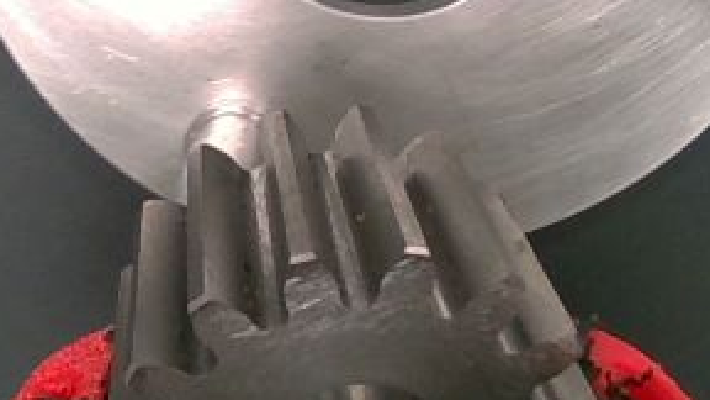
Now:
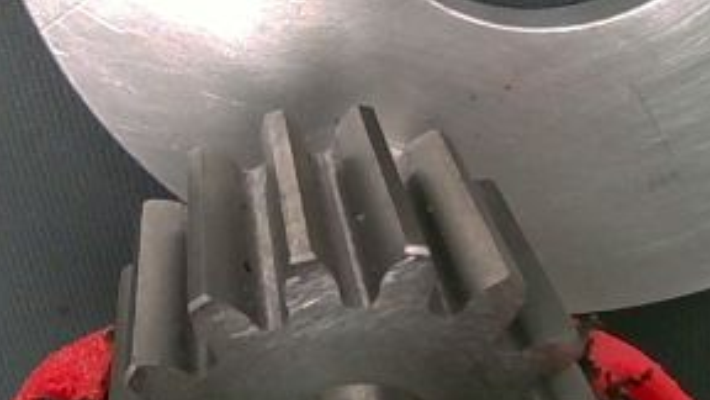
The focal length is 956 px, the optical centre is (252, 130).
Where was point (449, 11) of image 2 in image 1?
out of view
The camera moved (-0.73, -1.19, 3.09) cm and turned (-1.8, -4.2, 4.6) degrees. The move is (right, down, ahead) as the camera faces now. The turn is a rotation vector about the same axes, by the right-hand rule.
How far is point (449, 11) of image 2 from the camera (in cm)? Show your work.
Match in image 1: out of view, so can't triangulate
Estimated depth ≈ 11.7 cm
